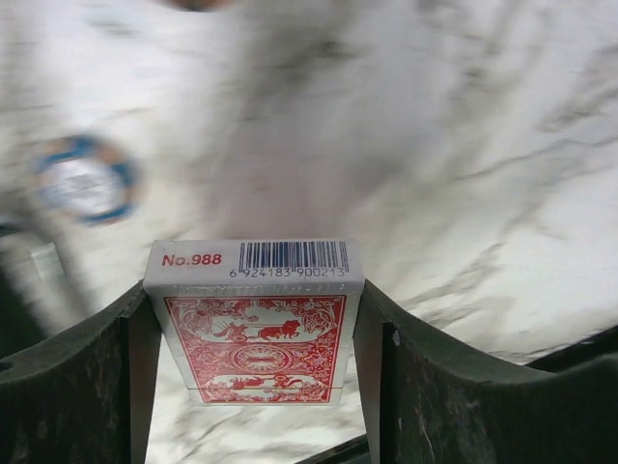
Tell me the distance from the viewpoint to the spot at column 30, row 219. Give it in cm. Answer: It's about 18.5 centimeters away.
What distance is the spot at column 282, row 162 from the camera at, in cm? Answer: About 16.1 centimeters.
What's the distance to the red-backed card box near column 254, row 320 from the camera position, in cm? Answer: The camera is 13.1 centimeters from the red-backed card box near column 254, row 320.
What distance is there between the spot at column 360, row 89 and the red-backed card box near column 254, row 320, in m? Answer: That's roughly 0.084 meters.
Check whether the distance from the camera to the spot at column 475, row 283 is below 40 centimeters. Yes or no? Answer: Yes
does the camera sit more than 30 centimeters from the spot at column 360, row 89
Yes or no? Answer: No
